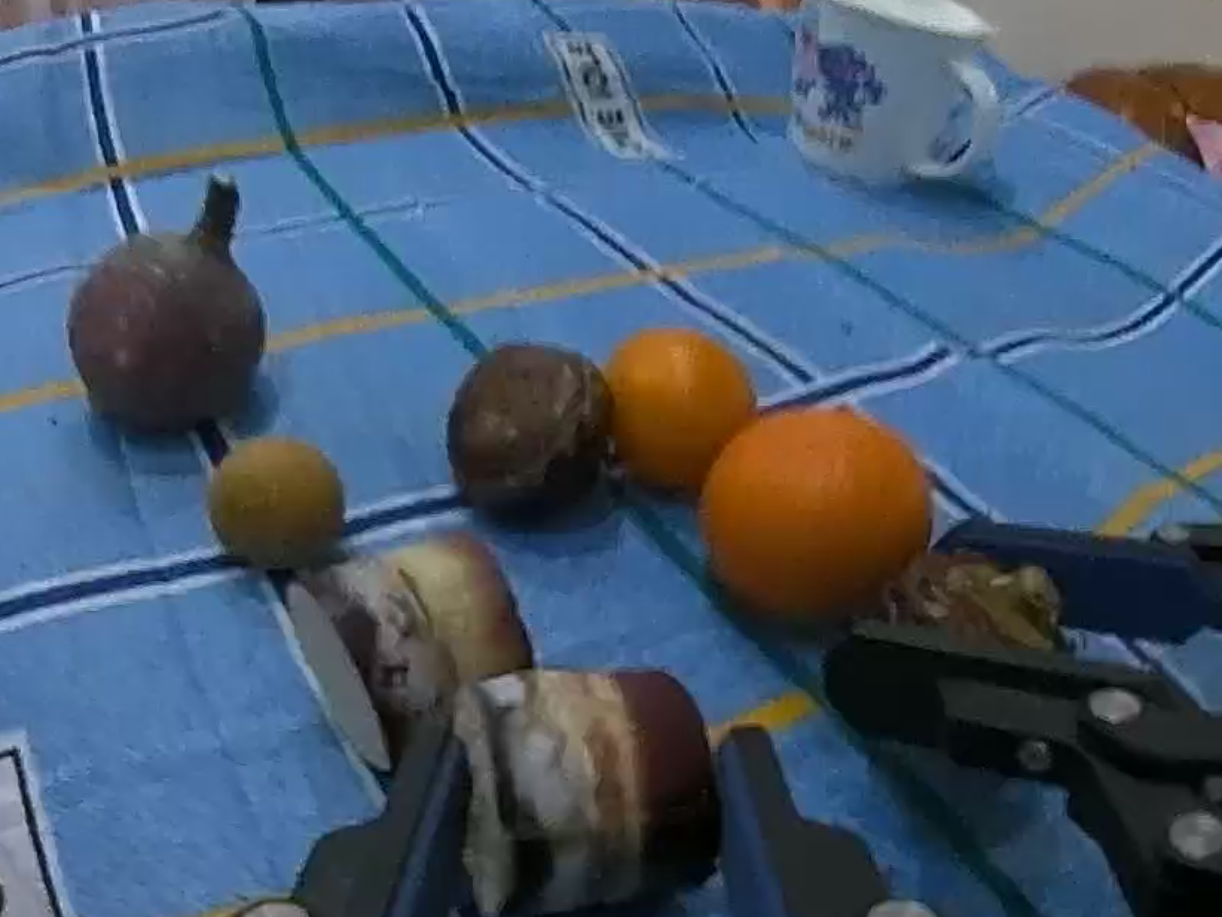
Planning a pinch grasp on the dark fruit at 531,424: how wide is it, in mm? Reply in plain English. The width of the dark fruit at 531,424 is 35 millimeters.
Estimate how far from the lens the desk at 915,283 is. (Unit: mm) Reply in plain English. In camera coordinates, the desk at 915,283 has a depth of 320 millimeters.
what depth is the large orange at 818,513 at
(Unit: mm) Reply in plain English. The camera is separated from the large orange at 818,513 by 162 millimeters.
